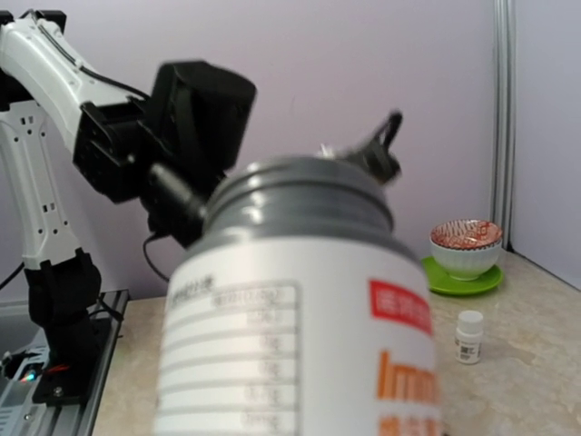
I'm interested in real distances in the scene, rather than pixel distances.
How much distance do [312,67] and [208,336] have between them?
746 millimetres

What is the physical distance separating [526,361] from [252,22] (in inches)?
25.00

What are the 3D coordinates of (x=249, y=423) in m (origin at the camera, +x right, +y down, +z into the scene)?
(-0.005, 0.027, 0.058)

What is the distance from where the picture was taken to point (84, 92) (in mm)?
366

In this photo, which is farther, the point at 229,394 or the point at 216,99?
the point at 216,99

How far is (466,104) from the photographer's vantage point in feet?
2.745

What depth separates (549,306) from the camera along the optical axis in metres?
0.629

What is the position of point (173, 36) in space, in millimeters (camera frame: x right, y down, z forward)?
(-179, -289, 699)

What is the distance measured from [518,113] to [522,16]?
18.0 centimetres

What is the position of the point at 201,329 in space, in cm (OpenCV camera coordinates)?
(-1.3, 1.7, 6.8)

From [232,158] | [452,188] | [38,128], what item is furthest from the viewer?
[452,188]

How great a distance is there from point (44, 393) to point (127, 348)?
141mm

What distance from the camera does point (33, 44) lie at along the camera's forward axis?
1.283 ft

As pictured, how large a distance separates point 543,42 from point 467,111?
19.0cm

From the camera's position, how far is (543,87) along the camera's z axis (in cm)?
73.5

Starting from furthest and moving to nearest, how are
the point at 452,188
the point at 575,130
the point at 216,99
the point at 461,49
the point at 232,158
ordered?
1. the point at 452,188
2. the point at 461,49
3. the point at 575,130
4. the point at 232,158
5. the point at 216,99

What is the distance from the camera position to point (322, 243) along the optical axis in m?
0.070

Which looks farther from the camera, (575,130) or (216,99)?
(575,130)

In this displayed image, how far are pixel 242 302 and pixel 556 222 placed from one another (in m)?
0.836

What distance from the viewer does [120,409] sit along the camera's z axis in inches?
19.11

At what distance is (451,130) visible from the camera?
84.5cm

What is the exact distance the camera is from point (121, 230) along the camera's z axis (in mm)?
774

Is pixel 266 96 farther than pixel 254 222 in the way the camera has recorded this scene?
Yes
